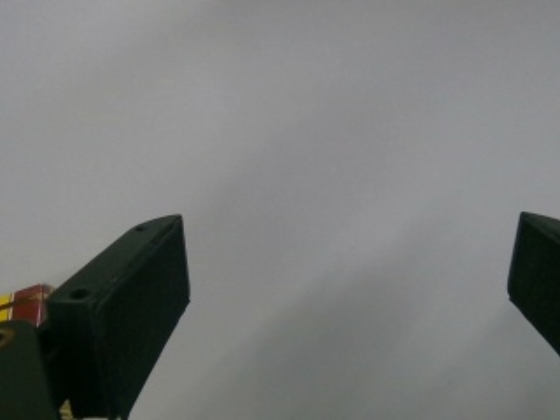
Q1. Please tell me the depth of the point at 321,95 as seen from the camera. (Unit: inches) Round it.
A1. 8

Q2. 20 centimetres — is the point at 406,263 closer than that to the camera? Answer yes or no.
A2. yes

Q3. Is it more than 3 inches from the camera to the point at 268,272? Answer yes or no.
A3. yes

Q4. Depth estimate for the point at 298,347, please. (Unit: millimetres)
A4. 135

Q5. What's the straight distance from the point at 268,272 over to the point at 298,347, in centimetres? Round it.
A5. 3

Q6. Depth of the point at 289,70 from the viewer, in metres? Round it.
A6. 0.20

